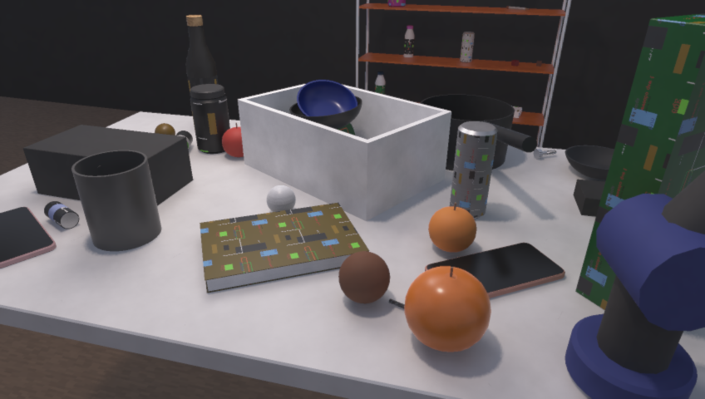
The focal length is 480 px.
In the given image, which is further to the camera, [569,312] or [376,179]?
[376,179]

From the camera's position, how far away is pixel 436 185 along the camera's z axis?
797mm

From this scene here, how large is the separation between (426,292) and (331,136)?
0.32 meters

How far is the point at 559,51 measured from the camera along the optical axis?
6.668 ft

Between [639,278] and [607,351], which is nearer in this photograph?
[639,278]

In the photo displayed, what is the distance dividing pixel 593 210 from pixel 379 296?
387mm

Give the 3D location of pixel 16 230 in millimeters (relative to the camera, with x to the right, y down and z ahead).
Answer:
(-455, 42, 646)

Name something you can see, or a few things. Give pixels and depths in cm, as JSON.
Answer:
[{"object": "ball", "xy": [364, 277], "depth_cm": 49.7}, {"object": "battery", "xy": [61, 214], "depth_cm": 65.3}, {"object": "mug", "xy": [117, 199], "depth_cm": 58.8}, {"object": "bowl", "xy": [590, 159], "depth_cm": 87.7}]

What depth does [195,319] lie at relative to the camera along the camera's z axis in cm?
50.4

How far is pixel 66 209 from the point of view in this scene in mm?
662

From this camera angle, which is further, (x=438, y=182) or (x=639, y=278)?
(x=438, y=182)

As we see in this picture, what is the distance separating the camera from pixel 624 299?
38.8 centimetres

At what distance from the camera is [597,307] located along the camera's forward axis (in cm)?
52.6

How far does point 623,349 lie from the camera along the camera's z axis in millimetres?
399

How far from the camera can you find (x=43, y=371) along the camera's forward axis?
1508mm

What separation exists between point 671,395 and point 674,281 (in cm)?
11.0

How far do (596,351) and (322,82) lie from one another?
23.97 inches

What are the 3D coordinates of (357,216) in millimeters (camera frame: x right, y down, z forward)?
(8, 25, 700)
